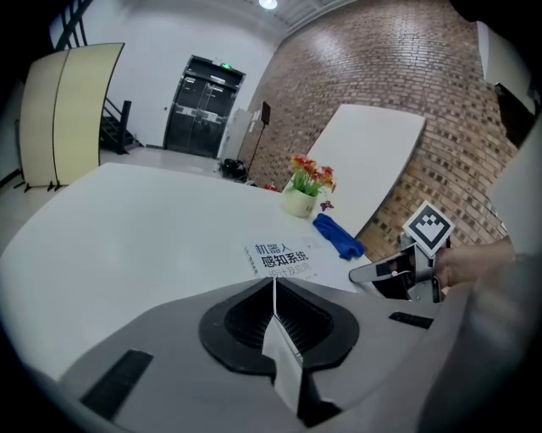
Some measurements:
<question>Distance of the book at column 284, row 258 from the lens?
A: 22 cm B: 11 cm C: 5 cm</question>
<answer>A</answer>
<question>From the viewpoint of this shot, is the point at column 236, row 117 under 700 cm away?
A: Yes B: No</question>
<answer>A</answer>
<question>Does the point at column 259, row 239 appear closer to the camera than the point at column 356, row 124 in this picture?
A: Yes B: No</question>
<answer>A</answer>
<question>Please give distance of the book at column 284, row 258 from the point at column 236, row 117.
A: 428 cm B: 678 cm C: 270 cm D: 1075 cm</question>
<answer>A</answer>
<question>So how far away from us is the point at column 192, row 120 in this picture?
A: 327 cm B: 506 cm</question>
<answer>A</answer>
